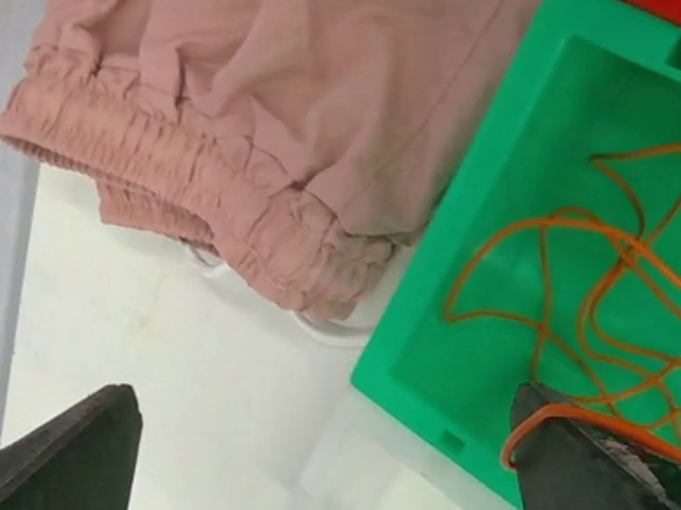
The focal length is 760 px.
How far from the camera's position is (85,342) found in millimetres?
393

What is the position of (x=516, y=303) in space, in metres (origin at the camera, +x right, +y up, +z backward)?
(0.060, -0.017, -0.259)

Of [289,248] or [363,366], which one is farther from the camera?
[289,248]

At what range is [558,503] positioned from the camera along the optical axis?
0.380 feet

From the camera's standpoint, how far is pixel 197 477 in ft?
1.202

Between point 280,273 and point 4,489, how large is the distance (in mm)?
166

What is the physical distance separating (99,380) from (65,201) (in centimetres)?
9.4

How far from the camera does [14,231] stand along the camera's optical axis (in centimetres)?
41.2

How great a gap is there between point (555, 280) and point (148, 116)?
0.532 ft

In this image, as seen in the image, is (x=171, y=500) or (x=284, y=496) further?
(x=171, y=500)

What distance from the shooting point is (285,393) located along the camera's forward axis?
0.331 metres

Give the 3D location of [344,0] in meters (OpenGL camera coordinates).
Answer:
(0.001, 0.076, -0.234)

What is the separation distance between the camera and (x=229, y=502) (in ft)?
1.177

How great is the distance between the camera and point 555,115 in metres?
0.199

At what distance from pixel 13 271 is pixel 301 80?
25.2cm

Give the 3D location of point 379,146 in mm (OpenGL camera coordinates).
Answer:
(12, 33, -236)

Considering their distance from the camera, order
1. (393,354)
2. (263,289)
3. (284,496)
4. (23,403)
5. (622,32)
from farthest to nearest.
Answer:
(23,403), (284,496), (263,289), (393,354), (622,32)

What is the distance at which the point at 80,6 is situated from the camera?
304 mm

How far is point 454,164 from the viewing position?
0.234m

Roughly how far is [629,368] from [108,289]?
248mm

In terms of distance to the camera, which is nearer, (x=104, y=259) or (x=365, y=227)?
(x=365, y=227)

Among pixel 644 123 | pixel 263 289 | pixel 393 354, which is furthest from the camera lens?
pixel 263 289

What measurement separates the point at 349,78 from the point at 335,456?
0.388 ft
